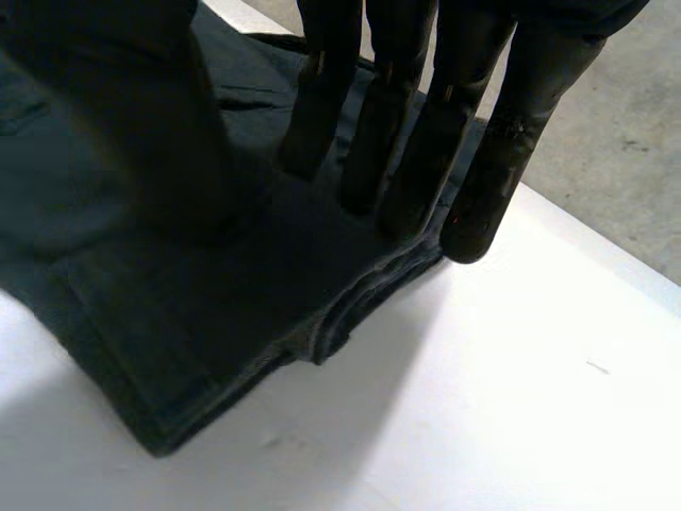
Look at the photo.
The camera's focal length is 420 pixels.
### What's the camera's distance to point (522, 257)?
Around 307 mm

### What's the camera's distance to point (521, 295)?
Around 250 mm

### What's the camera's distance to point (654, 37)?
Around 466 mm

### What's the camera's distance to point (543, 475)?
Around 149 mm

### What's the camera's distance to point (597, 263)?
Around 402 mm

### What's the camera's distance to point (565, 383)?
Around 197 mm

